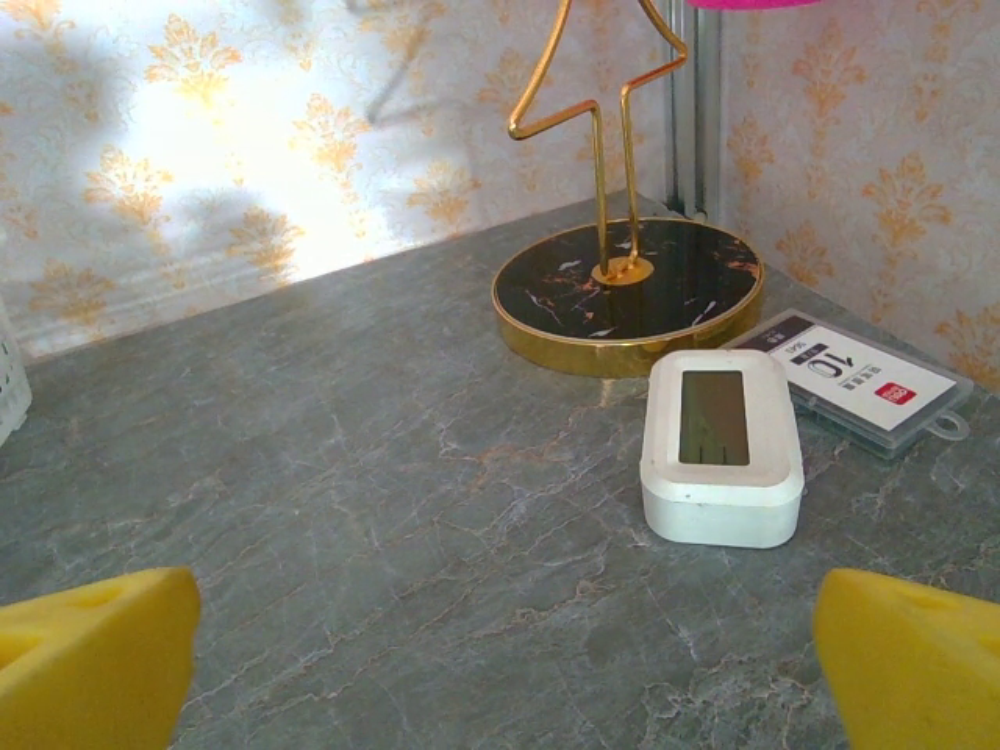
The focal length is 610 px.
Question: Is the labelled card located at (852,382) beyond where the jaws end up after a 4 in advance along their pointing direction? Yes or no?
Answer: Yes.

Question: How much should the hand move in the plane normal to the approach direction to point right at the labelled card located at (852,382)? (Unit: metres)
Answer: right 0.147, then down 0.045

